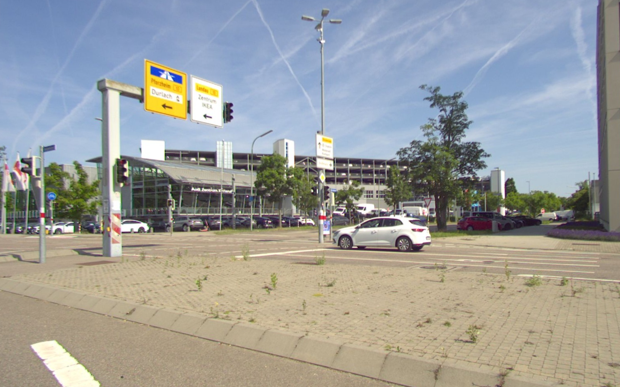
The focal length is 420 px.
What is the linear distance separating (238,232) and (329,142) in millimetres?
18289

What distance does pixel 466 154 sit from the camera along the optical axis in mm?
32590

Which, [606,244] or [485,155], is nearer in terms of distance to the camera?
[606,244]

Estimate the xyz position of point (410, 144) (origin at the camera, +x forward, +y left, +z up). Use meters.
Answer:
(34.39, -8.42, 3.96)

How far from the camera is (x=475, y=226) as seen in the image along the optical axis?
36.6 metres

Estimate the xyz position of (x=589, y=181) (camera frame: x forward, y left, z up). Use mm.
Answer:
(74271, -52102, 2214)

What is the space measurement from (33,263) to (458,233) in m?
14.7

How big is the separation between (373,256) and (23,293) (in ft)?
32.1

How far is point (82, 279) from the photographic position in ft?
27.5

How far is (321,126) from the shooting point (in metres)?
27.1

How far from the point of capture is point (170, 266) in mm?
10220

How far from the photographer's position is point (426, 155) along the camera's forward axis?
33545 millimetres

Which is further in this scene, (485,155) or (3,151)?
(3,151)

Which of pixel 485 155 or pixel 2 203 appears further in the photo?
pixel 2 203

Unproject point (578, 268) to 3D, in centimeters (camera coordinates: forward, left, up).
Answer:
(1007, -681, -184)

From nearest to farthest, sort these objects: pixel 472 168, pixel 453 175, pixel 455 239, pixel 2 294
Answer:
pixel 2 294
pixel 455 239
pixel 453 175
pixel 472 168

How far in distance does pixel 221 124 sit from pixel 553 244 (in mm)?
17996

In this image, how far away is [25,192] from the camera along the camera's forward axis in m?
45.6

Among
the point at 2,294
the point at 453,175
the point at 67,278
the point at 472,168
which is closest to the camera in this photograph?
the point at 2,294

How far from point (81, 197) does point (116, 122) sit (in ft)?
97.4

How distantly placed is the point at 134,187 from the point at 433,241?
61276 millimetres

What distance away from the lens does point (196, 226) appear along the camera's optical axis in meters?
42.8

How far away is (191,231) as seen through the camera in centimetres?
4282
